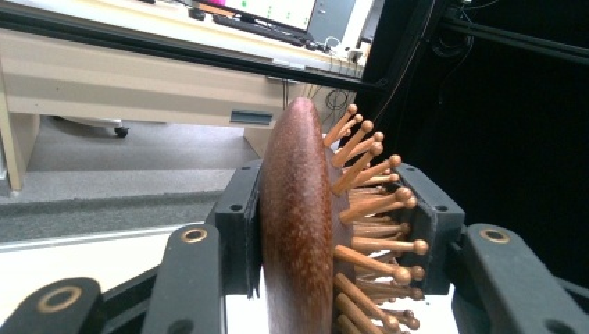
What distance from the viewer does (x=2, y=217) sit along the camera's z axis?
103.1 cm

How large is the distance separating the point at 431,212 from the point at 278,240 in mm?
43

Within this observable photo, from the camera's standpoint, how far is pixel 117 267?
0.32 metres

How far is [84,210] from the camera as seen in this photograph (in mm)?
1157

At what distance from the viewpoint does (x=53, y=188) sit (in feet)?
3.95

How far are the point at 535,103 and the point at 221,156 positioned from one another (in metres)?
1.48

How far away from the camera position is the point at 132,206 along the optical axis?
1.25 m

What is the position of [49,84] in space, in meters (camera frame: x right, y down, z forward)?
(-0.848, -0.286, 1.032)

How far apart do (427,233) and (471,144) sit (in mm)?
1330

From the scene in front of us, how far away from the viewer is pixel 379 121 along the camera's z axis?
1332 millimetres

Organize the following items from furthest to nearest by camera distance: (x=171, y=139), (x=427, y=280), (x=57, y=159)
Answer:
(x=171, y=139), (x=57, y=159), (x=427, y=280)

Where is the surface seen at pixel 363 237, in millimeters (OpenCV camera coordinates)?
(22, 23, 99)

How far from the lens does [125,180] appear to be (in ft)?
4.50

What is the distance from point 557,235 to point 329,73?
979 mm

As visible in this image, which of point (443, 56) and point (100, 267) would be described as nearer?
point (100, 267)

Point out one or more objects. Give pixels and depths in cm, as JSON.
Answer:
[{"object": "pins", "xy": [375, 209], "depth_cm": 9.2}]

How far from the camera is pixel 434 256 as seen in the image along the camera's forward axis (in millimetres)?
83

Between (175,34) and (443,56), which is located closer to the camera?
(175,34)
